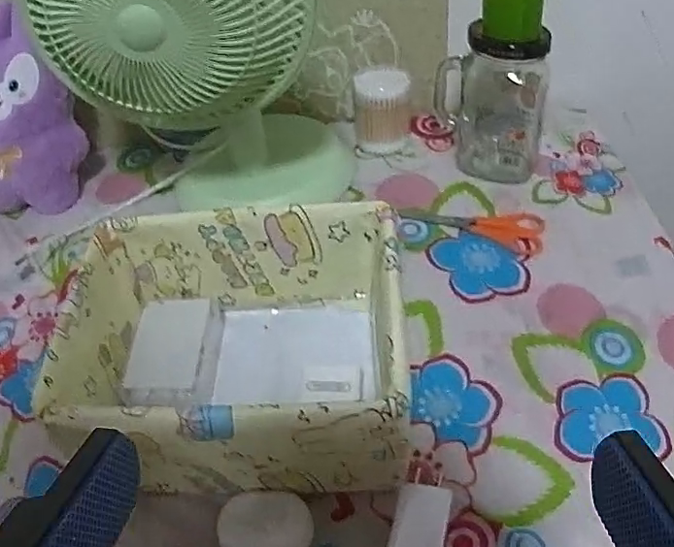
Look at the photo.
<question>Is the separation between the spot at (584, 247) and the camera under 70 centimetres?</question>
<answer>Yes</answer>
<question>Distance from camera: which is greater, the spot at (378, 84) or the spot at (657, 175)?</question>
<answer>The spot at (657, 175)</answer>
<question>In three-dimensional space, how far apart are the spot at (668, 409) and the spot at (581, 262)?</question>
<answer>~14.9 centimetres</answer>
